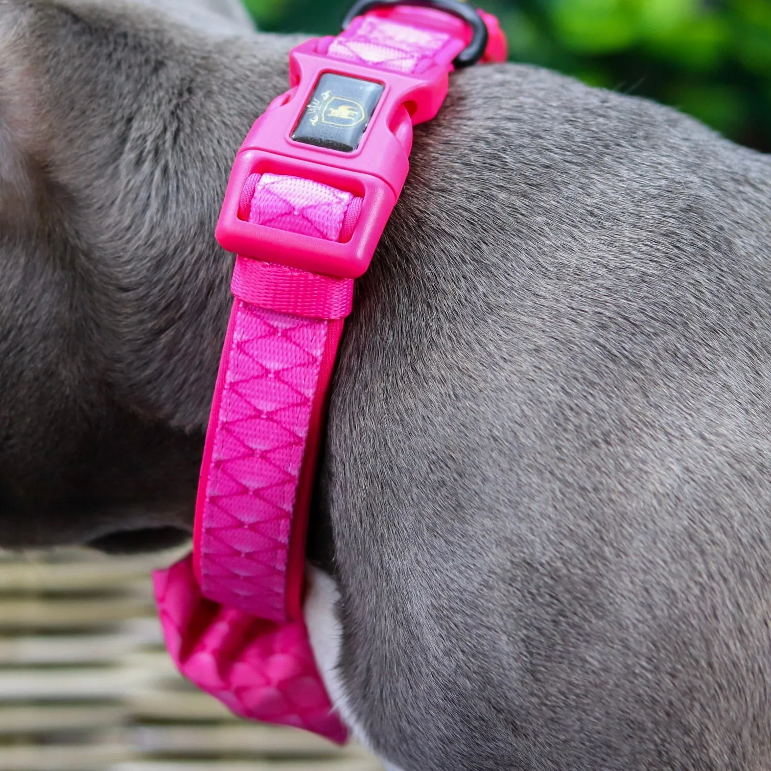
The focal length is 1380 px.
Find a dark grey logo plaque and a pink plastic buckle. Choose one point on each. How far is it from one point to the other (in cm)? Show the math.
Dark grey logo plaque: pixel (337, 113), depth ≈ 34.4 cm
Pink plastic buckle: pixel (334, 165), depth ≈ 33.6 cm
Gap across the image ≈ 1.4 cm
Depth gap = 34.4 - 33.6 = 0.8 cm
Straight-line distance = √(gap across the image² + depth gap²) = √(1.4² + 0.8²) = 1.6 cm
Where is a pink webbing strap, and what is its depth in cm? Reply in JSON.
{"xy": [271, 409], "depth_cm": 34.6}
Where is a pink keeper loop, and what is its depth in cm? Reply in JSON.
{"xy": [290, 289], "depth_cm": 33.9}
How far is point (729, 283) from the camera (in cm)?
35.2
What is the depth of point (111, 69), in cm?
37.6
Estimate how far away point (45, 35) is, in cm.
37.3
